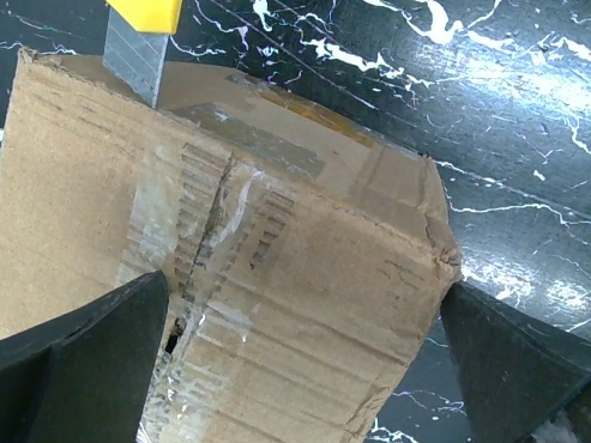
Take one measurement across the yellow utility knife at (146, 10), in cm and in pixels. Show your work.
Physical size ≈ 2.1 cm
Edge pixels: (106, 0), (178, 19)
Apparent size = sqrt((178 - 106)^2 + (19 - 0)^2) = 74 px
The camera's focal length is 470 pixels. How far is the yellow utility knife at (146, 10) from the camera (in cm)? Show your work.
Depth = focal length * physical size / apparent size = 470 * 2.1 / 74 = 13.3 cm
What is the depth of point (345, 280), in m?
0.133
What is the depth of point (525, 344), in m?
0.095
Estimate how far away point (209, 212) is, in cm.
13.2
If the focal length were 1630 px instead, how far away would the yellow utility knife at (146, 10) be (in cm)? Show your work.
Depth = focal length * physical size / apparent size = 1630 * 2.1 / 74 = 46.3 cm
